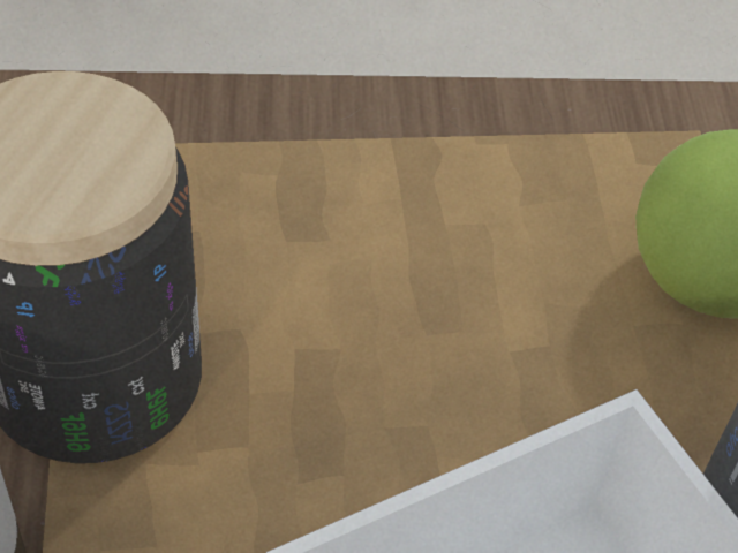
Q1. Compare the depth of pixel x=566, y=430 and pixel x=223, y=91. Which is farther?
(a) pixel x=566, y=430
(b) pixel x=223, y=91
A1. (b)

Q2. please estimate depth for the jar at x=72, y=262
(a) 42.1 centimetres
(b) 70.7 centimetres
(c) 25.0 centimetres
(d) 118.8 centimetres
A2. (a)

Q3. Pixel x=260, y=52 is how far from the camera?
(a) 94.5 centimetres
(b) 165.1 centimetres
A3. (b)

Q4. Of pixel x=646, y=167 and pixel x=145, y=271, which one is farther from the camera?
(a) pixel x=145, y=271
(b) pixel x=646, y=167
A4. (b)

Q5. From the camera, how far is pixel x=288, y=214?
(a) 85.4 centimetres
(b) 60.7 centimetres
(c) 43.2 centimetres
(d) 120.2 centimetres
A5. (b)

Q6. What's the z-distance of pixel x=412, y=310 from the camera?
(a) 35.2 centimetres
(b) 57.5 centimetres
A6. (b)

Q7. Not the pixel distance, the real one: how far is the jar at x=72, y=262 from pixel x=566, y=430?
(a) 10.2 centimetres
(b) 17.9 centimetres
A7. (b)

